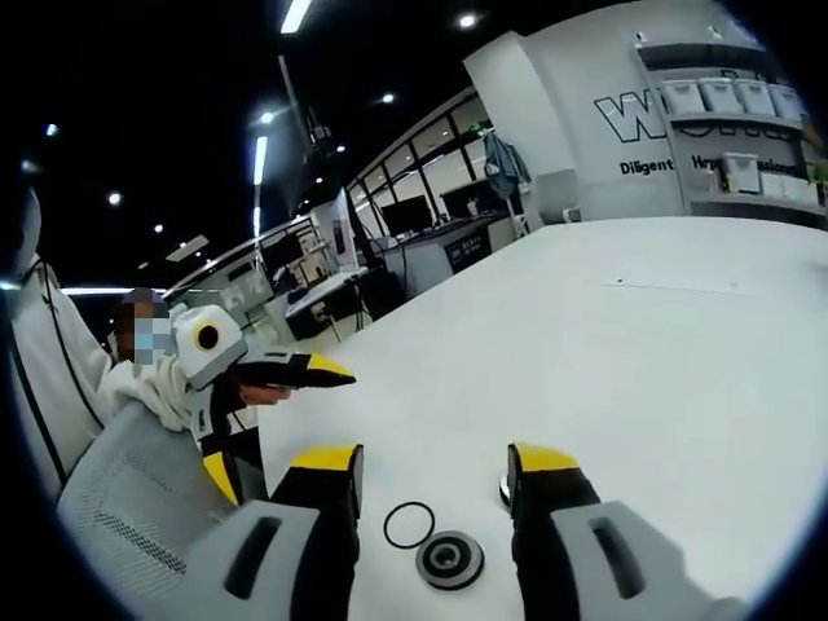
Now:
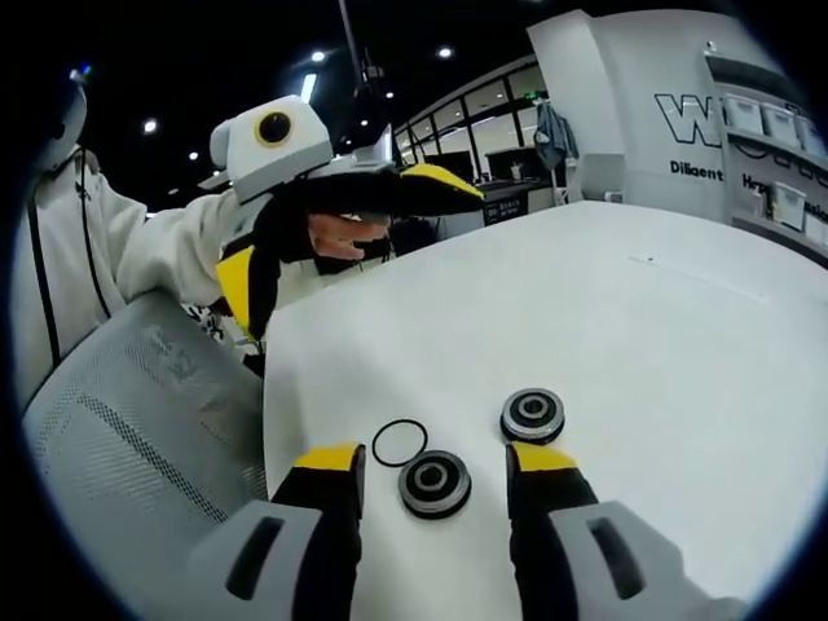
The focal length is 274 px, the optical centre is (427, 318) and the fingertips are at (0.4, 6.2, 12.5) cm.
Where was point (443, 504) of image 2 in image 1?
[460, 578]
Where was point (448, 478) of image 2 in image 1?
[461, 555]
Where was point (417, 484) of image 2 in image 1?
[433, 564]
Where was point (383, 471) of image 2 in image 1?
[399, 553]
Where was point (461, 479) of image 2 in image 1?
[473, 555]
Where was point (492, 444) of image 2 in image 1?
[495, 512]
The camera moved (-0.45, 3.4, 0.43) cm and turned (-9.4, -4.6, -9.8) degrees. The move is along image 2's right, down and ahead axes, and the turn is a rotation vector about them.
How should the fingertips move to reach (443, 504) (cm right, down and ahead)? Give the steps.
Same point in image 1: (460, 578)
Lens distortion: too large to triangulate
Estimated depth ≈ 12.1 cm
Right of the camera ≈ 0.8 cm
Down from the camera ≈ 9.9 cm
Offset = (right, down, depth) - fingertips = (0.8, 9.9, 12.1) - (0.4, 6.2, 12.5) = (0.4, 3.7, -0.4) cm
Would the fingertips close on that exact spot? no
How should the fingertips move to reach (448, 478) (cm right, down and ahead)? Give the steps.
Same point in image 1: (461, 555)
Lens distortion: too large to triangulate
Estimated depth ≈ 13.4 cm
Right of the camera ≈ 1.1 cm
Down from the camera ≈ 8.9 cm
Offset = (right, down, depth) - fingertips = (1.1, 8.9, 13.4) - (0.4, 6.2, 12.5) = (0.7, 2.7, 0.9) cm
Would the fingertips close on that exact spot? no
